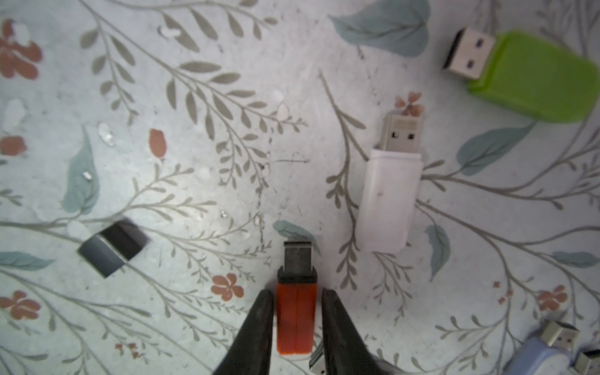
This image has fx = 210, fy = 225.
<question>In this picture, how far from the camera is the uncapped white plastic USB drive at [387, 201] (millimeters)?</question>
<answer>The uncapped white plastic USB drive at [387, 201] sits about 79 millimeters away.</answer>
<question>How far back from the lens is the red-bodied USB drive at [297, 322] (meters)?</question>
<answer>Maybe 0.093 meters.</answer>
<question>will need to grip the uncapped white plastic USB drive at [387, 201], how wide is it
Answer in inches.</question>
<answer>0.8 inches wide.</answer>
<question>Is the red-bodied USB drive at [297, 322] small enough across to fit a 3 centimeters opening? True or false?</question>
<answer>true</answer>
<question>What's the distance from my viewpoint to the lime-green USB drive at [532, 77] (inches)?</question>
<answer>It's roughly 2.8 inches from the lens.</answer>
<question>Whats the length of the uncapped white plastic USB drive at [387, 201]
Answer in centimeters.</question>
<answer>close to 4.9 centimeters</answer>
